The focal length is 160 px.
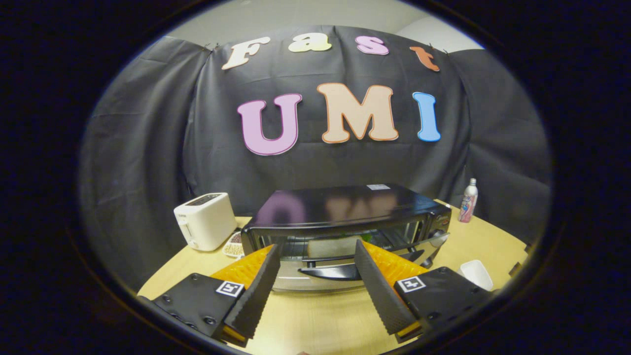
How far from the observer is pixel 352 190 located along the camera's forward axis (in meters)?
0.355

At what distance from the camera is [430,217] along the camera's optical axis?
203 millimetres

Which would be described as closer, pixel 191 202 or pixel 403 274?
pixel 403 274

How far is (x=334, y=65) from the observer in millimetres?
561

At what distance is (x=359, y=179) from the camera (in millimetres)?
688

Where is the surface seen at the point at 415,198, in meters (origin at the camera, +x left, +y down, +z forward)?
(-0.184, 0.032, 0.268)

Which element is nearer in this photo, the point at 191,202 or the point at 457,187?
the point at 191,202

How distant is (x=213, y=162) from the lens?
0.655 meters

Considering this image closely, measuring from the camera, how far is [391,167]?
680mm

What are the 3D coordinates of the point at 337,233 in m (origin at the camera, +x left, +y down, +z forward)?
(-0.024, 0.073, 0.199)

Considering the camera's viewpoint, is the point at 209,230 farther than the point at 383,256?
Yes

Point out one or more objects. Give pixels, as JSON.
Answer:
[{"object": "handle", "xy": [335, 272]}]

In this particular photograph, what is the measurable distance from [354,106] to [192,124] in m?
0.831

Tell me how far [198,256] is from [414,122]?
1063mm

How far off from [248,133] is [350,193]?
0.557 meters

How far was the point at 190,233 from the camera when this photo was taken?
13.39 inches

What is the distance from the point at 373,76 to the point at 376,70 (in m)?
0.061

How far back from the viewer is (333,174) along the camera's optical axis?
68.0 centimetres
